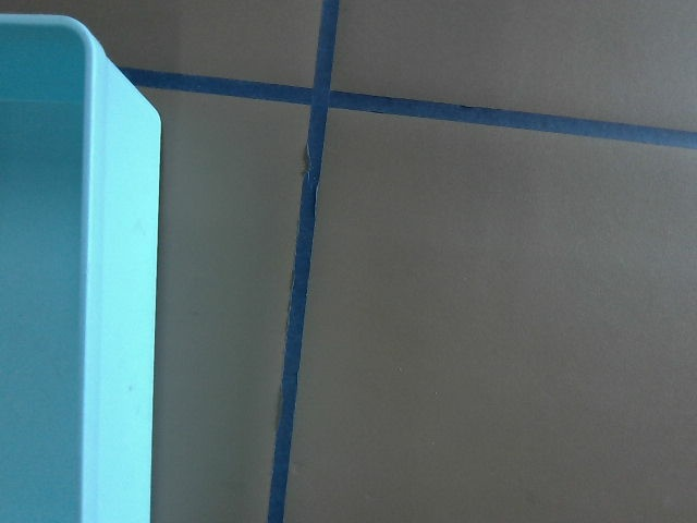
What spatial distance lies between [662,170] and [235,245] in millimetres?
268

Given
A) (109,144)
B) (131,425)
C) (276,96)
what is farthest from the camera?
(276,96)

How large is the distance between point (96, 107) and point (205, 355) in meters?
0.164

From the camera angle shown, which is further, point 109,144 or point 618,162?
point 618,162

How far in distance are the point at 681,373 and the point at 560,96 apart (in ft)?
0.625

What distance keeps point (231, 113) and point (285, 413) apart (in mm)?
189

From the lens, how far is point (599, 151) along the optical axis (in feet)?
1.018

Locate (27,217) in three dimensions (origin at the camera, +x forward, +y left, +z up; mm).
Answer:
(305, 196, 26)

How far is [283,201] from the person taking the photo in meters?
0.310

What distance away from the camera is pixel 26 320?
0.308m

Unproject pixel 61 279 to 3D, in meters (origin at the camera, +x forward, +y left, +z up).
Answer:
(0.307, 0.176, -0.012)

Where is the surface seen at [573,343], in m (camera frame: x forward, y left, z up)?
(0.316, -0.140, -0.053)

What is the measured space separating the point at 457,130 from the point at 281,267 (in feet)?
0.451

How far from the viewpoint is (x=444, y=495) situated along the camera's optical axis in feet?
1.051

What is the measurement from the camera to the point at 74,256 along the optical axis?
0.306 m

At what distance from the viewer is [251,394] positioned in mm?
316

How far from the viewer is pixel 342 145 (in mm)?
309

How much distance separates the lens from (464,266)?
0.313 metres

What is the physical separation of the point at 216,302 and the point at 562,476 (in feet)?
0.806

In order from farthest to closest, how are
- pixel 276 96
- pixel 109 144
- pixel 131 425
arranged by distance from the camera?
pixel 276 96, pixel 131 425, pixel 109 144

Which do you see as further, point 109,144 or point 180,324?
point 180,324

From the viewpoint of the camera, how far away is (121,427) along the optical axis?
25.5 centimetres

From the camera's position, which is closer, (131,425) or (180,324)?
(131,425)
